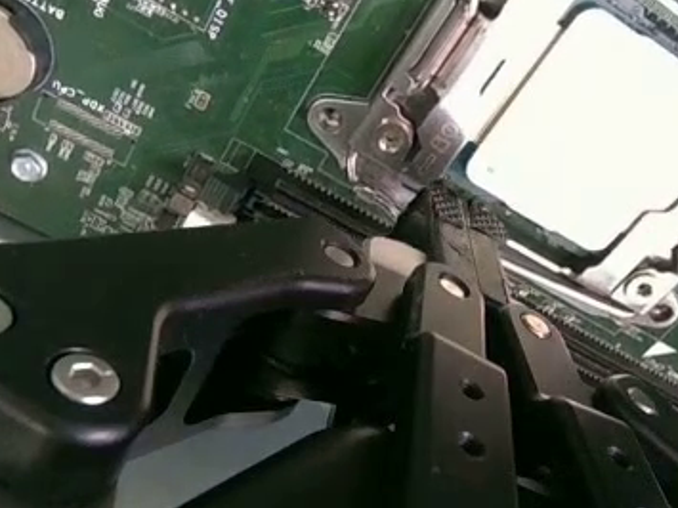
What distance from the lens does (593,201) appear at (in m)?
0.159

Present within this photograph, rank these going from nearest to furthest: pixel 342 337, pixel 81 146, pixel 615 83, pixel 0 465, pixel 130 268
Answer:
pixel 0 465, pixel 130 268, pixel 342 337, pixel 615 83, pixel 81 146

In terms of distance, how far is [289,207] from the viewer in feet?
0.553

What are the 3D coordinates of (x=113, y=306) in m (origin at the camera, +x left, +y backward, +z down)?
(0.024, -0.081, 0.006)

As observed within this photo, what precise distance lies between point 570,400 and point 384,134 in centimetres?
7.6

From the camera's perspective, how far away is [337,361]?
11.0 cm

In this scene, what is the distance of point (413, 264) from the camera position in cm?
12.8

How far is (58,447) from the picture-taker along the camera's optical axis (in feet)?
0.217

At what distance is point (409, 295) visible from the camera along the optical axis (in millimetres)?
114

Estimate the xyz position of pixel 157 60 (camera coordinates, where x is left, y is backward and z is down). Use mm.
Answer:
(37, -160, -40)

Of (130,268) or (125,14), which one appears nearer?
(130,268)

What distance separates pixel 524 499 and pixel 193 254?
50 mm

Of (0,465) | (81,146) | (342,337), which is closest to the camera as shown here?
(0,465)

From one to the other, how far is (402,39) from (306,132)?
0.029m

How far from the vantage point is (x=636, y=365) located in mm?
190

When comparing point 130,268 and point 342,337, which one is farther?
point 342,337

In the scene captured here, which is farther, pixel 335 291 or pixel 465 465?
pixel 335 291

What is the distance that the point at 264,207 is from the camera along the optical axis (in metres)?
0.165

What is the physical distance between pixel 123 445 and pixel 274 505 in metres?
0.015

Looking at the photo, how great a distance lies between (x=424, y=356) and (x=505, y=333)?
30 mm

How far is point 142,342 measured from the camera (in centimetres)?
7.8

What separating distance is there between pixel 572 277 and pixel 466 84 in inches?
2.15

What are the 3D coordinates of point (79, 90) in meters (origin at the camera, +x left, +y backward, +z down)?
(0.055, -0.165, -0.035)
